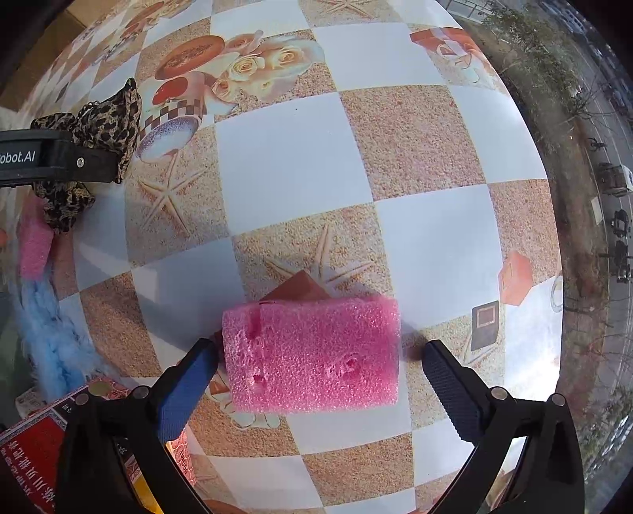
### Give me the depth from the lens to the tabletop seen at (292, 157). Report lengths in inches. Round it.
5

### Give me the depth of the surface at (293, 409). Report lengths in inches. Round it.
4

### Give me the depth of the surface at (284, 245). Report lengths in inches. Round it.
5

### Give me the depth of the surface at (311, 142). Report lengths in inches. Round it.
5

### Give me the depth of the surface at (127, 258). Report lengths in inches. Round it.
5

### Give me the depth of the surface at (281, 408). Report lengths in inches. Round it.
4

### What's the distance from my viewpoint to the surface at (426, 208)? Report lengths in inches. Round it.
5

